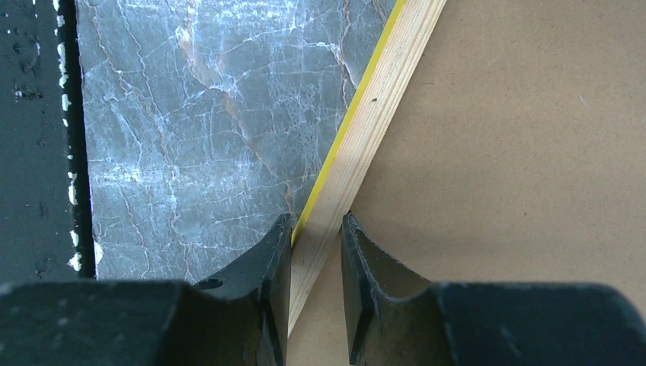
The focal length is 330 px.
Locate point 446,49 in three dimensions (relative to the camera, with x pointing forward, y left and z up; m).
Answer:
(0.140, -0.054, 0.058)

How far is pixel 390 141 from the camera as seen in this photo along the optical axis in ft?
0.485

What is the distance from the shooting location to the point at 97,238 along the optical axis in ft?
0.510

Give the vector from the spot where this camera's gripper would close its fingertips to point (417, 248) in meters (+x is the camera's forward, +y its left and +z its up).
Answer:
(0.011, -0.048, -0.014)

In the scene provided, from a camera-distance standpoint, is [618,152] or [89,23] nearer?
[89,23]

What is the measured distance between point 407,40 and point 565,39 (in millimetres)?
74

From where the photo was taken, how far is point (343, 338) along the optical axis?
0.171m

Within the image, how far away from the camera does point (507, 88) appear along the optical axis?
146mm

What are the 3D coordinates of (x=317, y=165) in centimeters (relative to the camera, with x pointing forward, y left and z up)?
(15.6, 0.2, 0.9)

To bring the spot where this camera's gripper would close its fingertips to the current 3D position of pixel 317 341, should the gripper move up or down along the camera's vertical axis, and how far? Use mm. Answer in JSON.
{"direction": "down", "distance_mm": 65}

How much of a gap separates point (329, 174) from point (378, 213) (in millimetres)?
32

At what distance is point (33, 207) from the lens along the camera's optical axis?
0.490ft

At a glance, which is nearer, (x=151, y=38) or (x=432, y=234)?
(x=151, y=38)

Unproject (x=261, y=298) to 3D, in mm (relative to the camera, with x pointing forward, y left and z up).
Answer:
(66, 12, -23)

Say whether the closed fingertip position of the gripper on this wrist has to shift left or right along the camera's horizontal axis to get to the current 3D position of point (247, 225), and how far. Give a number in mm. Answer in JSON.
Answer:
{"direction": "left", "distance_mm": 34}

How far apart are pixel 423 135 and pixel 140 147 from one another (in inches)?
5.05

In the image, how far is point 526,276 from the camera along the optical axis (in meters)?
0.171

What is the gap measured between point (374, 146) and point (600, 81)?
0.109 m

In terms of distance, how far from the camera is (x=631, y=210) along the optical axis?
0.543ft

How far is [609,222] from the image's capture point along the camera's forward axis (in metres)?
0.166

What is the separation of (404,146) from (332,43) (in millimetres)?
56

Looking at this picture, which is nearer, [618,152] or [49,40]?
[49,40]

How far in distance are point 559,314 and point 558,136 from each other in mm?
154

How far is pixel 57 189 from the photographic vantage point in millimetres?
149

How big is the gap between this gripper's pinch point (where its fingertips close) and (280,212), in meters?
0.021
